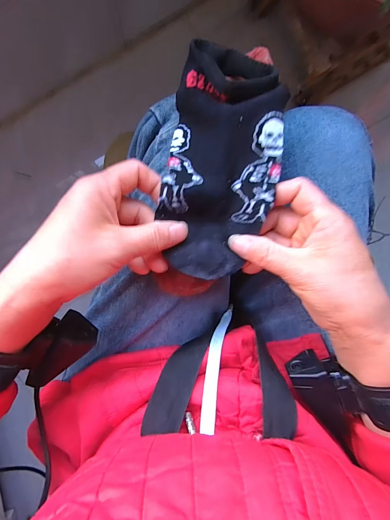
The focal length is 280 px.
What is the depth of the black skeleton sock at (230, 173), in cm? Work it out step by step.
Opposite edges: (242, 53), (203, 280)
Real size ≈ 18.0 cm
Apparent size = √((242 − 203)² + (280 − 53)²) = 230 px
Depth = focal length × real size / apparent size = 280 × 18.0 / 230 = 21.9 cm
